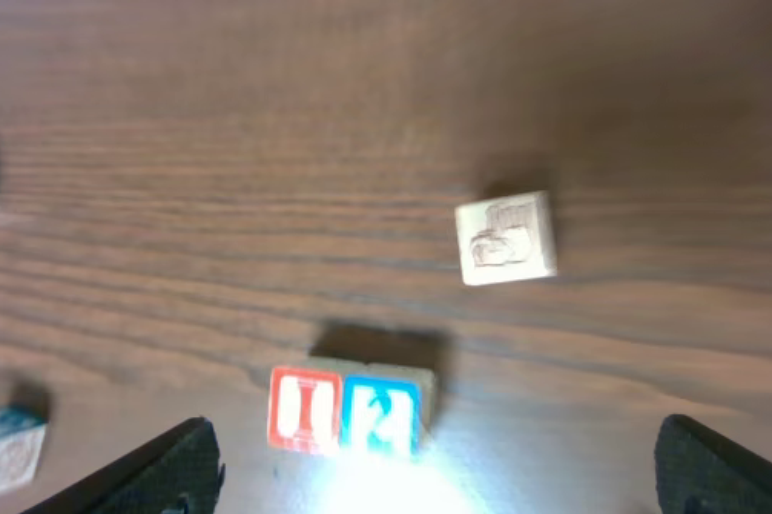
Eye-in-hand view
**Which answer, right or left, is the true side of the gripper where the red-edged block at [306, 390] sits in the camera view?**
Left.

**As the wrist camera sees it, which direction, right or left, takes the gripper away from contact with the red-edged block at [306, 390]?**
Right.

